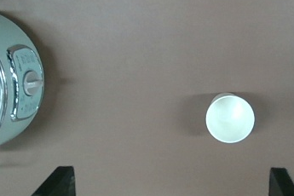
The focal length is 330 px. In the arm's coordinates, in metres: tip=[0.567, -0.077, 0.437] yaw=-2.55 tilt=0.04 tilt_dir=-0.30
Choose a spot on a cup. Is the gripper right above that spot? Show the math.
Cup: pixel (230, 118)
Going straight down, the gripper lands at: (193, 80)
Offset right in the image ≈ 0.063 m
Offset up in the image ≈ -0.059 m
Image right, in the arm's axes = (cos(yaw), sin(yaw)) = (cos(-2.55), sin(-2.55)) = (-0.830, -0.558)
Image up, in the arm's axes = (-sin(yaw), cos(yaw)) = (0.558, -0.830)
Move = offset right × image right + offset up × image up = 0.063 × (-0.830, -0.558) + (-0.059) × (0.558, -0.830) = (-0.085, 0.014) m
Target = tip + move = (0.567, -0.077) + (-0.085, 0.014) = (0.482, -0.063) m
Distance to move = √((-0.085)² + 0.014²) = 0.086 m
Lined up (within 0.02 m)? 0.086 ≥ 0.02, so no
